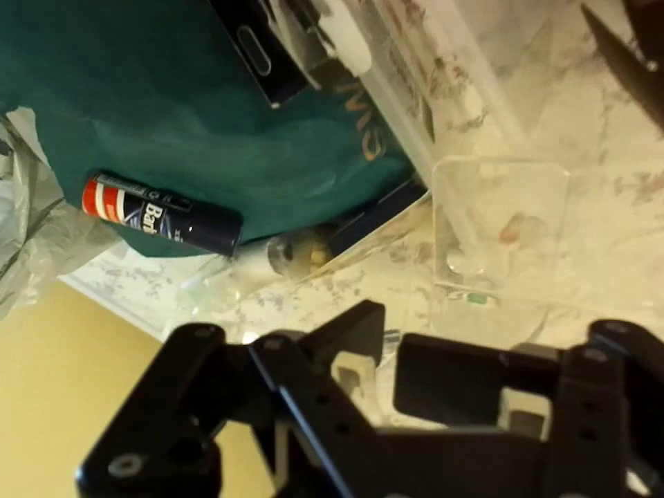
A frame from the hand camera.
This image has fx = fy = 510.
What does the dark can @ (167, 214) measure across?
a: 3.6 centimetres
b: 6.7 centimetres
c: 24.2 centimetres
d: 12.8 centimetres
=> a
How far does the dark can @ (167, 214) extend at its longest?
a: 6.0 centimetres
b: 12.6 centimetres
=> b
How far is the teal bag @ (221, 160) to the dark can @ (167, 214)?
a: 4.4 centimetres
b: 1.6 centimetres
c: 2.7 centimetres
d: 7.3 centimetres
=> d
